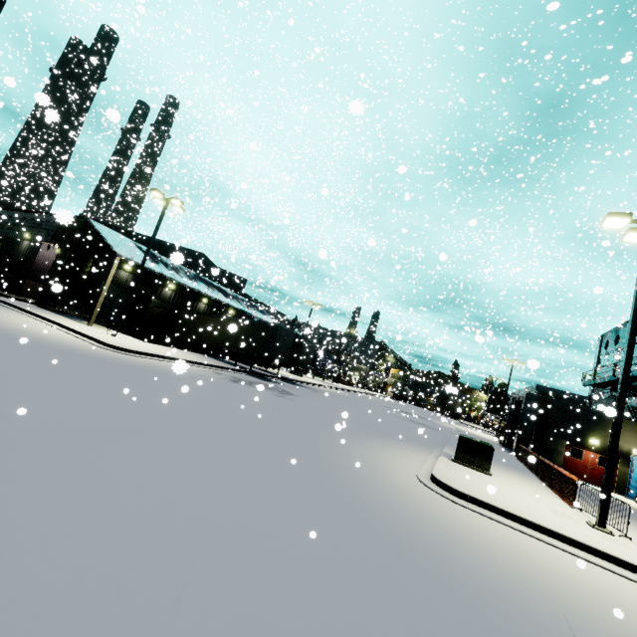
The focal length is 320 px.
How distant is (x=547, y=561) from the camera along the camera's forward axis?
6.38m

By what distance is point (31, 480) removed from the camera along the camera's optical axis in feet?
12.8

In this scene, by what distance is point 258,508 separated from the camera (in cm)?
491

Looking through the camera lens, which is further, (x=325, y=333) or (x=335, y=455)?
(x=325, y=333)

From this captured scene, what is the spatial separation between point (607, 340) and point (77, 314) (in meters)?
52.5

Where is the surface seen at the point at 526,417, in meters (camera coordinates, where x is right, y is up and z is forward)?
(15.81, -7.55, 24.27)

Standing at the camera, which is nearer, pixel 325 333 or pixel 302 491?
pixel 302 491

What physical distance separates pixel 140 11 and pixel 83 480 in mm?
6528

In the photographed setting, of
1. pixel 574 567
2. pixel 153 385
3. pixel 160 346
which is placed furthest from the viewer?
pixel 160 346

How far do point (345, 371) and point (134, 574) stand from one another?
70.8 m

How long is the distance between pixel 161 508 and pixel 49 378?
6.48 metres

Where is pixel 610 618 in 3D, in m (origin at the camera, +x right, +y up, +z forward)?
(4.51, -4.63, 4.92)

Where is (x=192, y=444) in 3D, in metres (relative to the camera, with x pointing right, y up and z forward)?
(-2.66, -2.66, 6.74)

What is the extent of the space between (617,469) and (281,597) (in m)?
28.8

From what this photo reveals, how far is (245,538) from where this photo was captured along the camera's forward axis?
4.04 m

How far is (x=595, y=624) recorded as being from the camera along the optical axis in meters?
4.59

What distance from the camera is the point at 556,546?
289 inches

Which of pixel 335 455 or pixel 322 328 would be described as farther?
pixel 322 328

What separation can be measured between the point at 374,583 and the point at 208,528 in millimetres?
2190

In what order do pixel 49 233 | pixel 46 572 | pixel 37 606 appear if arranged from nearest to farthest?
pixel 37 606 → pixel 46 572 → pixel 49 233

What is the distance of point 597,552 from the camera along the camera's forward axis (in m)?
7.32

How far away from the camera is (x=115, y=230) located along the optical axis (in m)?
28.0

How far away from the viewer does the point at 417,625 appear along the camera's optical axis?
3447mm
